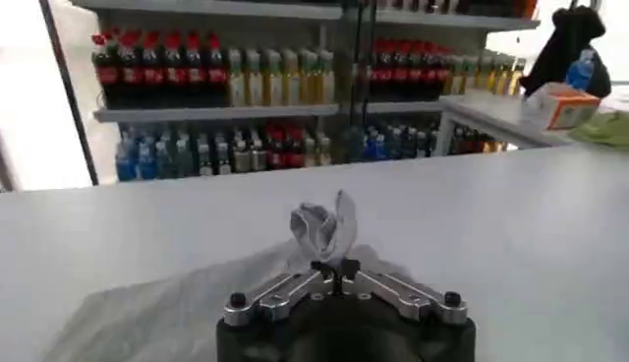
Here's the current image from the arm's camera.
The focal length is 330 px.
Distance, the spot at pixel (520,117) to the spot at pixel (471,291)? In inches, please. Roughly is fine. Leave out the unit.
37
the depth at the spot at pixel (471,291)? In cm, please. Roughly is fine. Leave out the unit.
33
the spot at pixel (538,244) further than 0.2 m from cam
Yes
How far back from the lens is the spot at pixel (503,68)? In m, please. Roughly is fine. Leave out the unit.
1.54
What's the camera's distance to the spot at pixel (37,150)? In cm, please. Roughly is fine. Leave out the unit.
167
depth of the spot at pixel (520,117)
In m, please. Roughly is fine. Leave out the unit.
1.05
